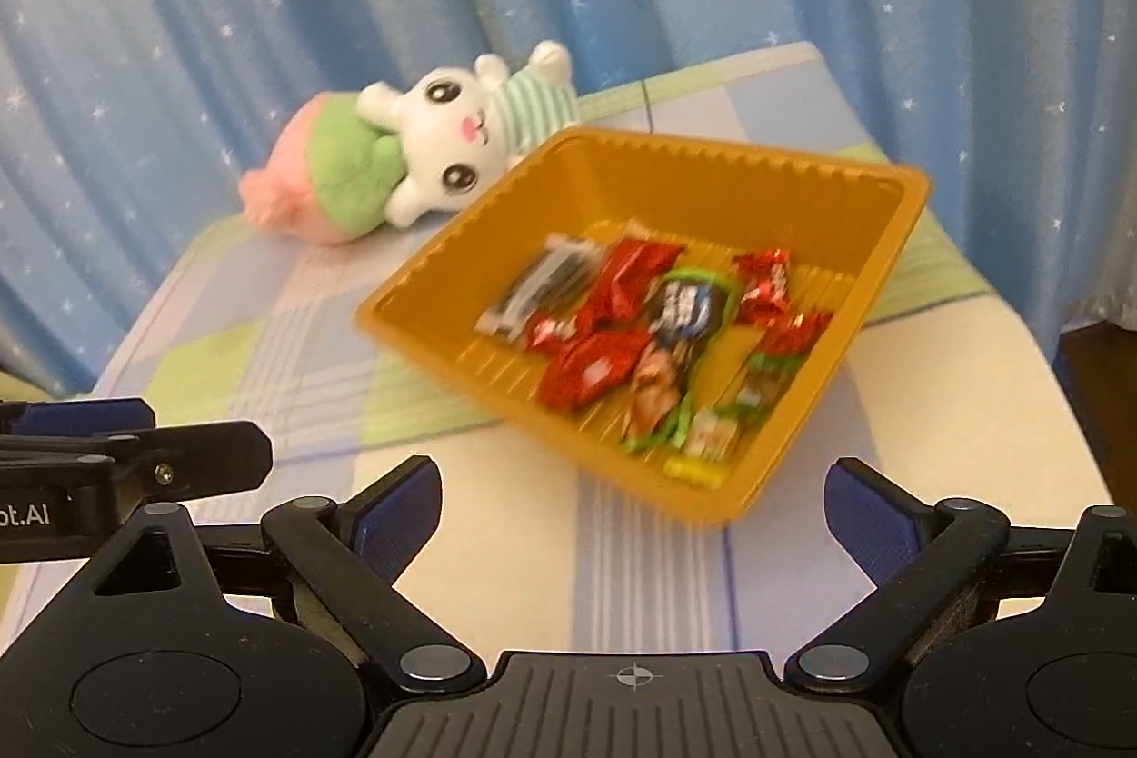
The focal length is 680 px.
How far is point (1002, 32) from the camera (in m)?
0.69
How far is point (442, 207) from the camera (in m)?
0.56
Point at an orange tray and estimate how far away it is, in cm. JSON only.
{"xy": [844, 218], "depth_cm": 36.2}
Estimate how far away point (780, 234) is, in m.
0.40
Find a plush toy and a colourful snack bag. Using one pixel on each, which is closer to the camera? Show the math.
Plush toy: pixel (465, 127), depth ≈ 53.2 cm
Colourful snack bag: pixel (763, 271), depth ≈ 38.3 cm
Comparison: 38.3 < 53.2
Closer to the camera: colourful snack bag
